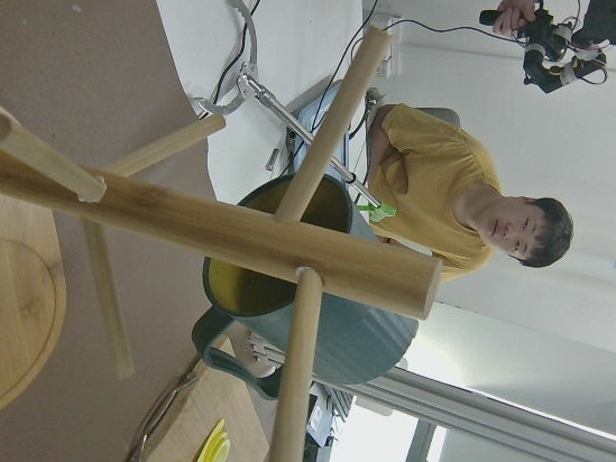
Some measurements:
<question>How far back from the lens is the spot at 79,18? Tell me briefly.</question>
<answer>Depth: 369 mm.</answer>
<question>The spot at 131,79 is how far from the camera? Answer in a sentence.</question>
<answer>I'd estimate 427 mm.</answer>
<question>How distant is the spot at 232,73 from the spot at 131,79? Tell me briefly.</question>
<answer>Roughly 324 mm in a straight line.</answer>
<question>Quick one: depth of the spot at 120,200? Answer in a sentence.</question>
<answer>The camera is 234 mm from the spot at 120,200.</answer>
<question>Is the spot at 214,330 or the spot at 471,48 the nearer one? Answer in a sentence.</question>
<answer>The spot at 214,330 is in front.</answer>
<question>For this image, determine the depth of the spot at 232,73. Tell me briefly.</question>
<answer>734 mm, roughly.</answer>
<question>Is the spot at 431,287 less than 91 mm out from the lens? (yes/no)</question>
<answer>No.</answer>
